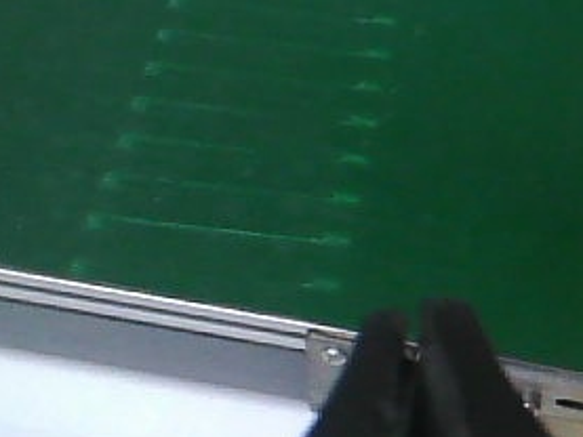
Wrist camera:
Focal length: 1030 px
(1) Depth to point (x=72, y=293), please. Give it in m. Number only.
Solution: 0.321
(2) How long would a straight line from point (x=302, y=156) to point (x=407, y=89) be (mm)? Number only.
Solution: 44
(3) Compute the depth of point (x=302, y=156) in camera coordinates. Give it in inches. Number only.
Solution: 13.2
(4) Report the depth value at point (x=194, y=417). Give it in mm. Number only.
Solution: 372
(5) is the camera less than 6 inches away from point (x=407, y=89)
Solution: No
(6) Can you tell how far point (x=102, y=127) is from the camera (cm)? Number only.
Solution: 34.3
